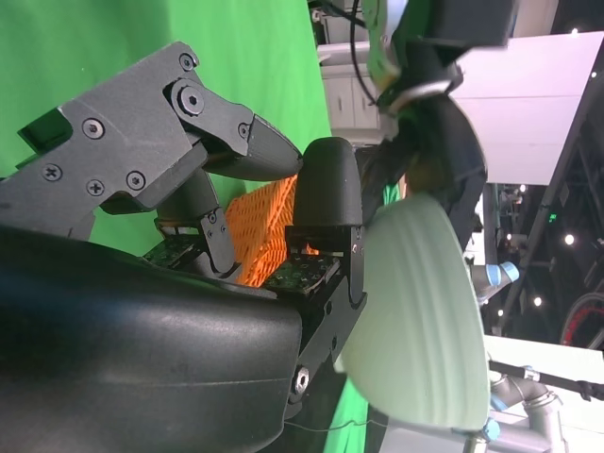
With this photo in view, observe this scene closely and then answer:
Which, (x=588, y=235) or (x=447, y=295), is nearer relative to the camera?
(x=447, y=295)

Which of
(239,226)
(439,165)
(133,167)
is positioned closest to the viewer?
(133,167)

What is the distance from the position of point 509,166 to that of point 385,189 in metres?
2.89

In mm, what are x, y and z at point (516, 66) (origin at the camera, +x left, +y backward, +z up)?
(-1337, -2311, 1014)

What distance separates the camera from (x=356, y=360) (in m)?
0.27

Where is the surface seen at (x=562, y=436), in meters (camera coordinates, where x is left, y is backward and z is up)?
(-1.045, -1.482, -0.860)

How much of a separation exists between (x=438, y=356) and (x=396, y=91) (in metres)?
0.20

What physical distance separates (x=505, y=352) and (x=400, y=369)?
2.03 metres

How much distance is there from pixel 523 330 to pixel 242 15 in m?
6.45

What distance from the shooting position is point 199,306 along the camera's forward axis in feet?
0.26

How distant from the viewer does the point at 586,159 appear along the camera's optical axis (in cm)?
423.9

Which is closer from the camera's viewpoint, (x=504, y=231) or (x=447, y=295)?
(x=447, y=295)

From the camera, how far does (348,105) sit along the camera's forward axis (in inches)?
96.66

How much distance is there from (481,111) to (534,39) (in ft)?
1.65

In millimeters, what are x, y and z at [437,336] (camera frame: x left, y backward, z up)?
(-83, -233, -70)

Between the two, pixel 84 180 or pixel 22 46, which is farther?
pixel 22 46

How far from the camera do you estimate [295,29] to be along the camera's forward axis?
2.103 feet

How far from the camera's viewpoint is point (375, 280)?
0.25 metres

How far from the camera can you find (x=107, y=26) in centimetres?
28.0

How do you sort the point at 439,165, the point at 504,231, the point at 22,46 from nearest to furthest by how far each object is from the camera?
the point at 22,46, the point at 439,165, the point at 504,231

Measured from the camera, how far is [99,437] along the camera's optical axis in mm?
64

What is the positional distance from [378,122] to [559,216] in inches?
150.05

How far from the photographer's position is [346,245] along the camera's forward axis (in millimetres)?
160
